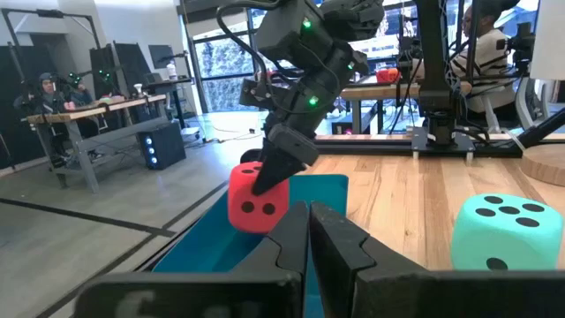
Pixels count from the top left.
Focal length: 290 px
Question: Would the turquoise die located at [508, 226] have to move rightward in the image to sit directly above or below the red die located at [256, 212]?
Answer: no

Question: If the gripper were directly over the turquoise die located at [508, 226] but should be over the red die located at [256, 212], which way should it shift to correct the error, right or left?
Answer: left

